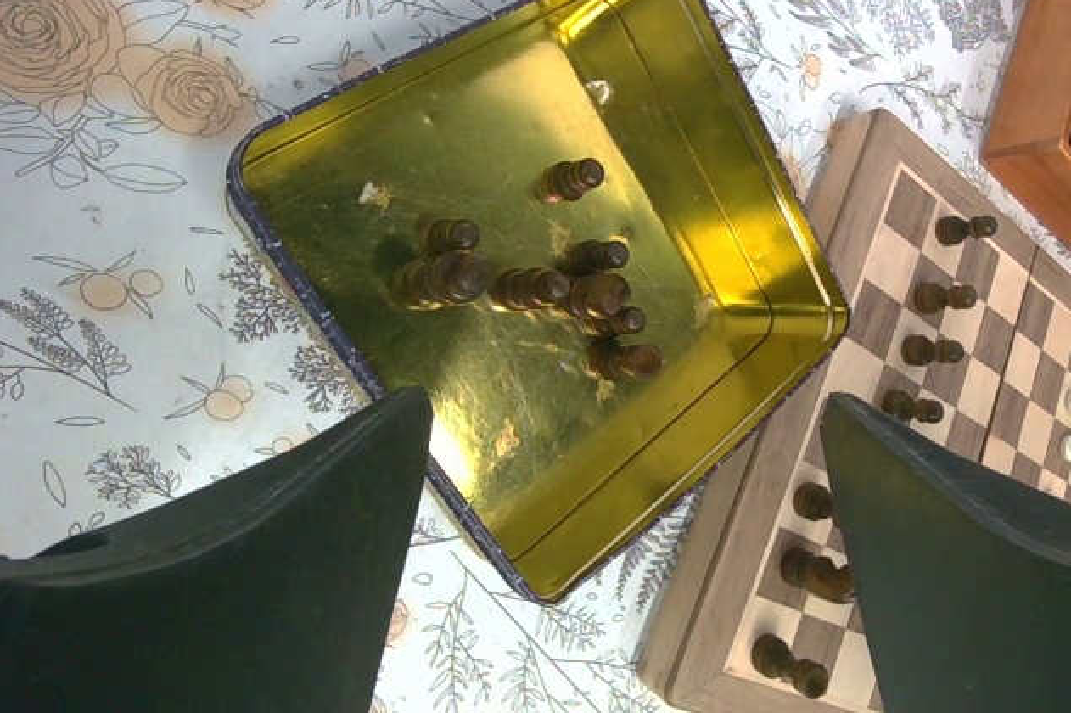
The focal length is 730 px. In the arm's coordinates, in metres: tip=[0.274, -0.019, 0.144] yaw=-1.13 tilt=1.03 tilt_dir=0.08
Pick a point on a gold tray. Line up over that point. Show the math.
Gold tray: pixel (569, 450)
Where the gripper would land: (445, 381)
Gap right in the picture ≈ 0.050 m
Gap up in the picture ≈ -0.028 m
Picture right, in the arm's axes = (cos(yaw), sin(yaw)) = (cos(-1.13), sin(-1.13)) = (0.427, -0.904)
Picture up, in the arm's axes = (-sin(yaw), cos(yaw)) = (0.904, 0.427)
Move = gap right * picture right + gap up * picture up = 0.050 * (0.427, -0.904) + (-0.028) * (0.904, 0.427) = (-0.004, -0.057) m
Goal = tip + move = (0.274, -0.019) + (-0.004, -0.057) = (0.270, -0.076) m
Length of the move = sqrt((-0.004)^2 + (-0.057)^2) = 0.057 m
Lined up before moving (within 0.02 m)? 0.057 >= 0.02, so no
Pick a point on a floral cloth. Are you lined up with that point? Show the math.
Floral cloth: pixel (129, 29)
Where the gripper would land: (445, 381)
Gap right in the picture ≈ -0.100 m
Gap up in the picture ≈ 0.108 m
Picture right, in the arm's axes = (cos(yaw), sin(yaw)) = (cos(-1.13), sin(-1.13)) = (0.427, -0.904)
Picture up, in the arm's axes = (-sin(yaw), cos(yaw)) = (0.904, 0.427)
Move = gap right * picture right + gap up * picture up = -0.100 * (0.427, -0.904) + 0.108 * (0.904, 0.427) = (0.055, 0.137) m
Goal = tip + move = (0.274, -0.019) + (0.055, 0.137) = (0.329, 0.118) m
Length of the move = sqrt(0.055^2 + 0.137^2) = 0.148 m
Lined up (within 0.02 m)? 0.148 >= 0.02, so no
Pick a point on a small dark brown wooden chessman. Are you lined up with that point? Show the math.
Small dark brown wooden chessman: pixel (958, 228)
Where the gripper would land: (445, 381)
Gap right in the picture ≈ 0.247 m
Gap up in the picture ≈ 0.075 m
Picture right, in the arm's axes = (cos(yaw), sin(yaw)) = (cos(-1.13), sin(-1.13)) = (0.427, -0.904)
Picture up, in the arm's axes = (-sin(yaw), cos(yaw)) = (0.904, 0.427)
Move = gap right * picture right + gap up * picture up = 0.247 * (0.427, -0.904) + 0.075 * (0.904, 0.427) = (0.173, -0.191) m
Goal = tip + move = (0.274, -0.019) + (0.173, -0.191) = (0.447, -0.210) m
Length of the move = sqrt(0.173^2 + (-0.191)^2) = 0.258 m
Lined up (within 0.02 m)? 0.258 >= 0.02, so no
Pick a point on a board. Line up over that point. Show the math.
Board: pixel (888, 187)
Where the gripper would land: (445, 381)
Gap right in the picture ≈ 0.209 m
Gap up in the picture ≈ 0.092 m
Picture right, in the arm's axes = (cos(yaw), sin(yaw)) = (cos(-1.13), sin(-1.13)) = (0.427, -0.904)
Picture up, in the arm's axes = (-sin(yaw), cos(yaw)) = (0.904, 0.427)
Move = gap right * picture right + gap up * picture up = 0.209 * (0.427, -0.904) + 0.092 * (0.904, 0.427) = (0.172, -0.150) m
Goal = tip + move = (0.274, -0.019) + (0.172, -0.150) = (0.446, -0.169) m
Length of the move = sqrt(0.172^2 + (-0.150)^2) = 0.228 m
Lined up before moving (within 0.02 m)? 0.228 >= 0.02, so no
